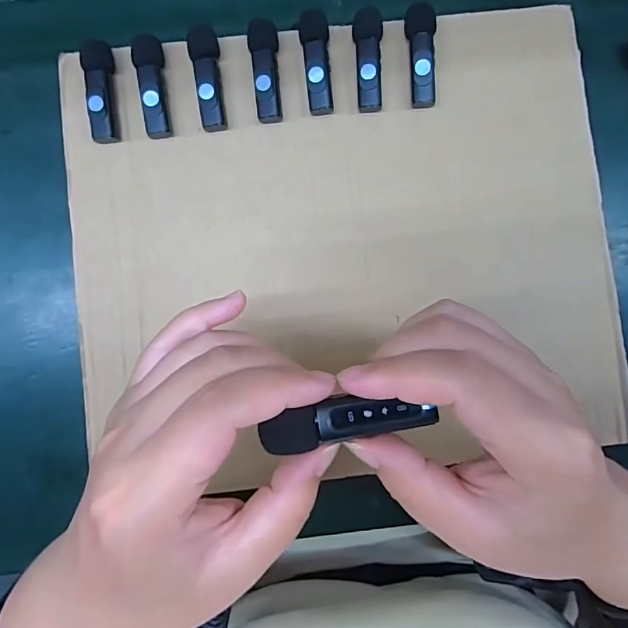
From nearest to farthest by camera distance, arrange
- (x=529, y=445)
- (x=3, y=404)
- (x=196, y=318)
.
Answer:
(x=529, y=445), (x=196, y=318), (x=3, y=404)

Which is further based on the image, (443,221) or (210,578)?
(443,221)

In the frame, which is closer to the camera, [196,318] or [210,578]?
[210,578]

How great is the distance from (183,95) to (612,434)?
0.358 metres

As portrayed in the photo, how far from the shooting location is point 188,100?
279 mm

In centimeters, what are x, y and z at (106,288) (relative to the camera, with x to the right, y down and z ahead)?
(-13.6, -1.8, 29.0)

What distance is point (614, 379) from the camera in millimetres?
292

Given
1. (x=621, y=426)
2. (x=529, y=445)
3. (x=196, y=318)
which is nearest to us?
(x=529, y=445)

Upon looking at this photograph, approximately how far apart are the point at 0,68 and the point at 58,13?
0.058m

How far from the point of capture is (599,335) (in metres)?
0.292

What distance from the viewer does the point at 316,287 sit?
0.965 ft

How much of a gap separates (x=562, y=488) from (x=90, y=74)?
1.074ft

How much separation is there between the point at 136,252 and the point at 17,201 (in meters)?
0.111

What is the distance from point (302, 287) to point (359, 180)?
0.081 meters

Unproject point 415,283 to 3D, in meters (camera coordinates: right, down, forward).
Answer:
(0.066, -0.021, 0.284)

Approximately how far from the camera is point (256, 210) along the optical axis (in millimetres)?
287

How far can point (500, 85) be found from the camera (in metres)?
0.280

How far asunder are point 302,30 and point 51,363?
0.288 meters

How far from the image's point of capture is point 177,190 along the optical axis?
0.943 feet

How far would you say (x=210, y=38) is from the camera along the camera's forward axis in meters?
0.265

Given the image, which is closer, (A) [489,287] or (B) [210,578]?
(B) [210,578]

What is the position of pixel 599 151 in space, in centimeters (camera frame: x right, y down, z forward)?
(19.6, -11.3, 28.8)

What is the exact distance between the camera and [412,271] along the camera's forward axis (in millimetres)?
284
